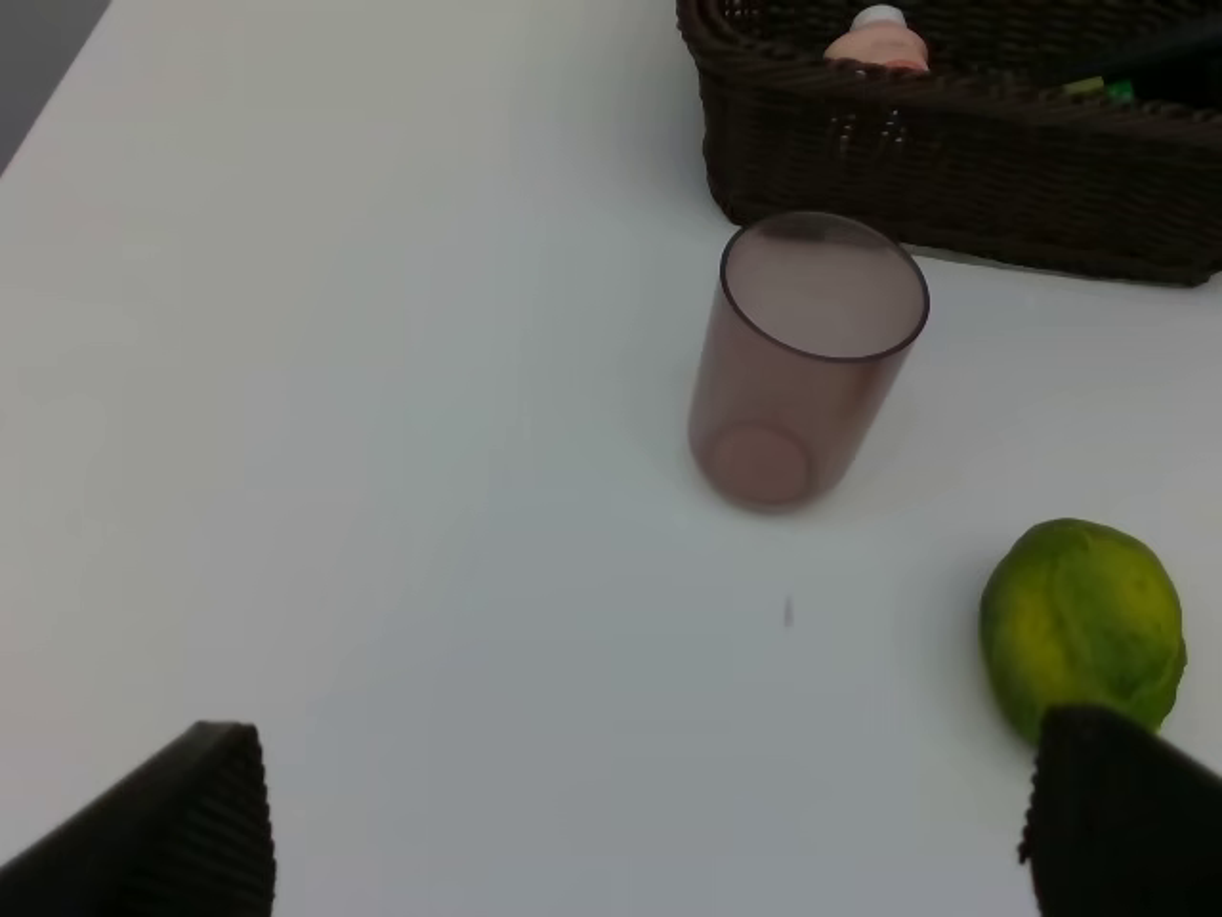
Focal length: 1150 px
the mauve cup grasp width: 0.063 meters.
farther from viewpoint the green-yellow fruit vs the pink bottle: The pink bottle.
longest side of the mauve cup: 0.109 meters.
the dark brown basket observed depth: 0.474 meters.
